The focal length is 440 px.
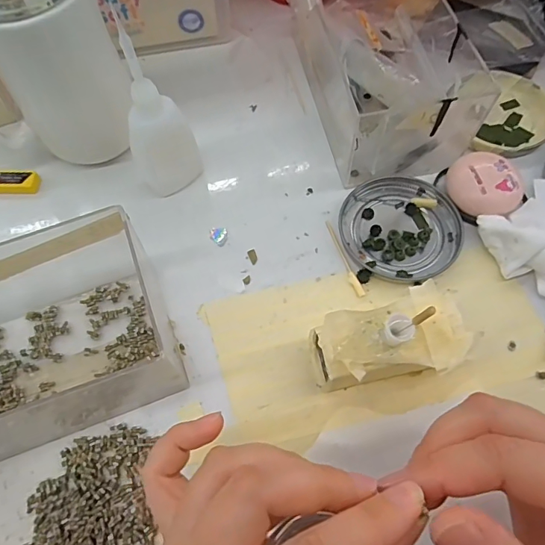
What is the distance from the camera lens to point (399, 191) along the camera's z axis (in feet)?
1.028

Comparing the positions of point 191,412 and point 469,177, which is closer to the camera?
point 191,412

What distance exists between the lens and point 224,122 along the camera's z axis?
34.7 centimetres

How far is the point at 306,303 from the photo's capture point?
27.8 centimetres

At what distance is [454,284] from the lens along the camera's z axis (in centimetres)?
28.1

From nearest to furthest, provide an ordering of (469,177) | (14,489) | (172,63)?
(14,489) → (469,177) → (172,63)

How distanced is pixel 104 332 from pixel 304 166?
0.591 ft

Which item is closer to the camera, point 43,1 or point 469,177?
point 43,1

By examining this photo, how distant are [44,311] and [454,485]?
24.4cm

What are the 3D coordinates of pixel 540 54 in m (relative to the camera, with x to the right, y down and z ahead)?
(0.219, -0.178, 0.359)

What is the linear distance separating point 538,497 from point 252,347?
16.0 cm

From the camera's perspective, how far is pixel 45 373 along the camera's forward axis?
0.858ft

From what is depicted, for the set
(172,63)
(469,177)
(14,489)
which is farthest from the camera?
(172,63)

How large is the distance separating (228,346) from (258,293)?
39 millimetres

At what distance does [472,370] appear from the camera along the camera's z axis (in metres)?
0.257

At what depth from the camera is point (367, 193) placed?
31.6cm

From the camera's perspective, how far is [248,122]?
1.138 ft

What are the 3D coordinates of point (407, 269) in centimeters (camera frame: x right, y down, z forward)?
(8.7, -0.2, 28.4)

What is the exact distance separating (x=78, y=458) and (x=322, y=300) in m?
0.166

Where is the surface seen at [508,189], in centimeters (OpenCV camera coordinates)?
(15.4, -5.4, 28.6)

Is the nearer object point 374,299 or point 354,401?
point 354,401

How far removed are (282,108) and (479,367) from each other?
0.239m

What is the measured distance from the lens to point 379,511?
14.2 centimetres
